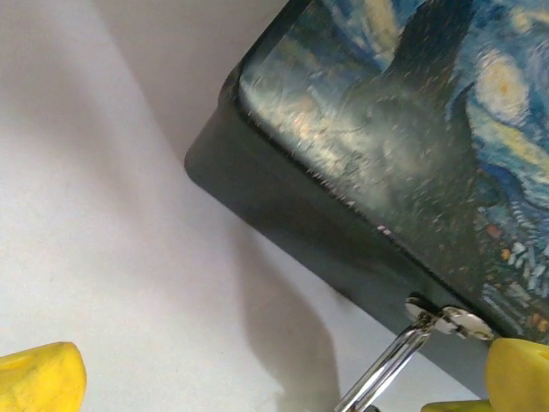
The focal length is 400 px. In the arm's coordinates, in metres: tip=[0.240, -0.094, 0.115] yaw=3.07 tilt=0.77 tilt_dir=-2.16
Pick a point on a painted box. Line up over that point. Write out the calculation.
Painted box: pixel (429, 112)
Spot straight below the gripper: (188, 329)
Offset right in the picture ≈ 0.066 m
Offset up in the picture ≈ 0.081 m
Picture right, in the arm's axes = (cos(yaw), sin(yaw)) = (cos(3.07), sin(3.07)) = (-0.997, 0.072)
Picture up, in the arm's axes = (-sin(yaw), cos(yaw)) = (-0.072, -0.997)
Move = offset right · picture right + offset up · picture up = 0.066 · (-0.997, 0.072) + 0.081 · (-0.072, -0.997) = (-0.072, -0.076) m
Goal = tip + move = (0.240, -0.094) + (-0.072, -0.076) = (0.168, -0.170) m
Length of the move = √((-0.072)² + (-0.076)²) = 0.105 m
Lined up before moving (within 0.02 m)? 0.105 ≥ 0.02, so no
